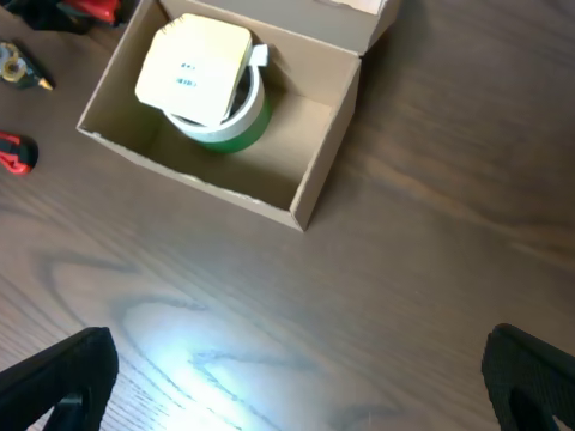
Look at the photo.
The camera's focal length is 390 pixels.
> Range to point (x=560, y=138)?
36.3 cm
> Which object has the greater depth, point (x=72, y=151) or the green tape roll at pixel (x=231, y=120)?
Point (x=72, y=151)
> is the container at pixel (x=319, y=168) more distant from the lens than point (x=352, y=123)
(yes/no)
No
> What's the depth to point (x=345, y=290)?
36.3 cm
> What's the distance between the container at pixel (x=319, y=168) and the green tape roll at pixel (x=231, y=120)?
8.2 cm
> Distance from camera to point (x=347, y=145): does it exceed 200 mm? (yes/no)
Yes
